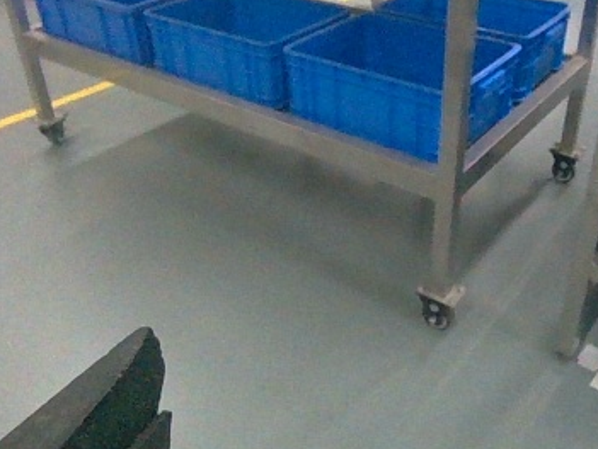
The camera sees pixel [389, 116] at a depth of 4.5 ft.
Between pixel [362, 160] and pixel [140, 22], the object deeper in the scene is pixel [140, 22].
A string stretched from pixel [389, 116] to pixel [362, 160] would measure 0.4 ft.
